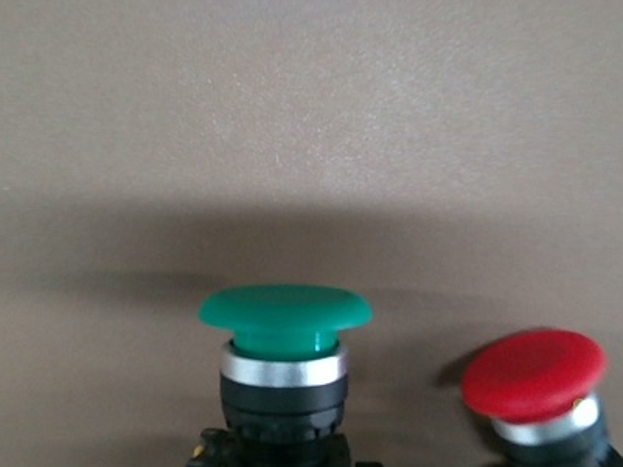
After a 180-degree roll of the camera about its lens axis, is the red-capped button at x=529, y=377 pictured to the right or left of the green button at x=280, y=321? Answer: left
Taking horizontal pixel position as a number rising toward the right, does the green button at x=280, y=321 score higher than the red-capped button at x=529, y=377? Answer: no
